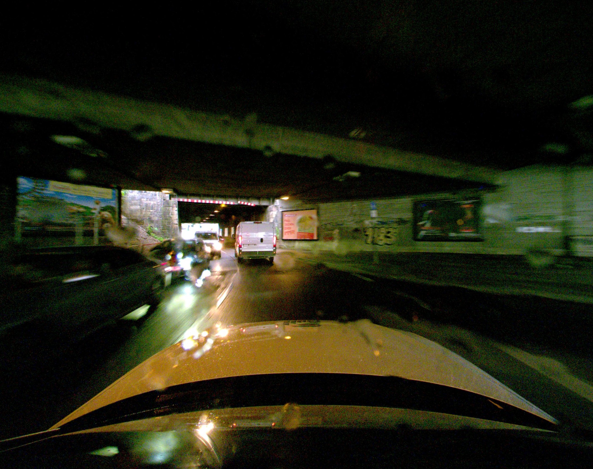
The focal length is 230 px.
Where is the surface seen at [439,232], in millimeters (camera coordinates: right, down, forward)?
(9540, -146, 15196)

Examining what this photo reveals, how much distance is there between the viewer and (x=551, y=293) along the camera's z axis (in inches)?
209

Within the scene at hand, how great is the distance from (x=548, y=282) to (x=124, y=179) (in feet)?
56.0

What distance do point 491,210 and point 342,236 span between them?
9.60m

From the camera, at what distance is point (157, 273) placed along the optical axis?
16.4 feet

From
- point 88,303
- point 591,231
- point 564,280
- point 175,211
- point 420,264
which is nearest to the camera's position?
point 88,303

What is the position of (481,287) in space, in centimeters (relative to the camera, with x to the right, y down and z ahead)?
(509, 143, 624)

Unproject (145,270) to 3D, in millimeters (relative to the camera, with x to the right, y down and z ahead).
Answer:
(-3023, 717, 4629)

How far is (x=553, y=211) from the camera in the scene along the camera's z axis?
492 inches

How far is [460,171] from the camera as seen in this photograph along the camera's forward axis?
12.1 m

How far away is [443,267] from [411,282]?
2902mm

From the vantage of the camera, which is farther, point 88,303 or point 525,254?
point 525,254

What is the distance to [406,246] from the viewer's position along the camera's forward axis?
53.5ft

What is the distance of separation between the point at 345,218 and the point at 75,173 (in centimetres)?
1631

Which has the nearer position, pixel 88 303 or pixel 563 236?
pixel 88 303

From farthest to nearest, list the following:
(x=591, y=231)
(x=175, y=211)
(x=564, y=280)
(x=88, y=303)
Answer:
(x=175, y=211) → (x=591, y=231) → (x=564, y=280) → (x=88, y=303)

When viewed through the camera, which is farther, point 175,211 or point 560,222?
point 175,211

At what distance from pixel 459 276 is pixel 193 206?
23.9 metres

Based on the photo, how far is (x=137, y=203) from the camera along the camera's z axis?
760 inches

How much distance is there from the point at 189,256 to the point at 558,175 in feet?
62.6

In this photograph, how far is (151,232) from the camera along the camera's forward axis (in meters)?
19.4

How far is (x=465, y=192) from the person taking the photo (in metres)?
14.6

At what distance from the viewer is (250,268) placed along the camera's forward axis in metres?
10.5
